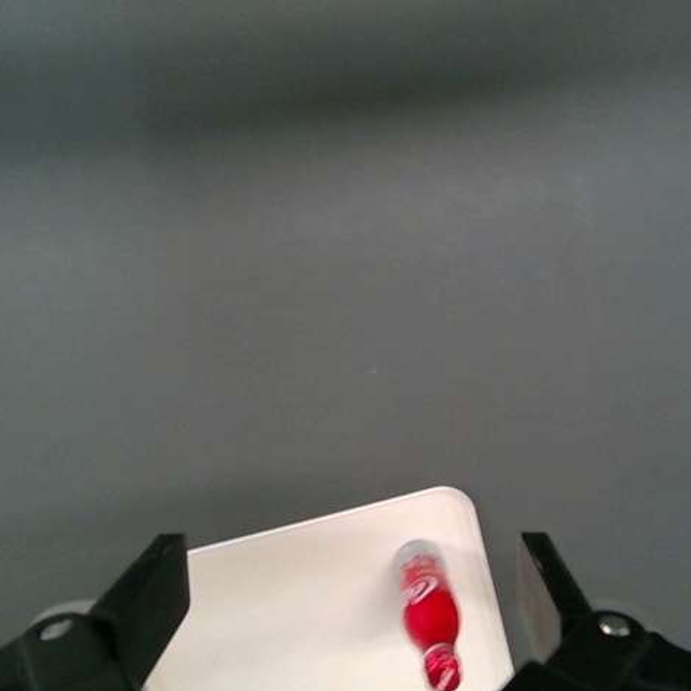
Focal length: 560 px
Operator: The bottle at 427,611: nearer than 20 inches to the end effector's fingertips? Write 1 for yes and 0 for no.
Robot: 1
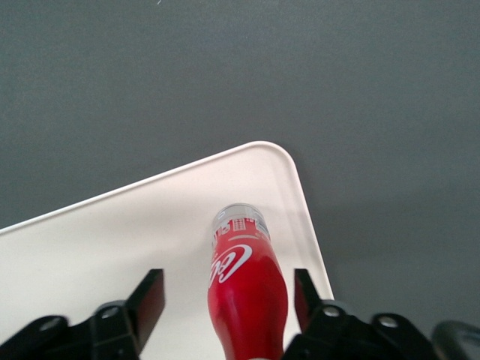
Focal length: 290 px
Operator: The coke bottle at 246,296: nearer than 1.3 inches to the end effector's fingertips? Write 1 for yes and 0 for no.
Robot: 1
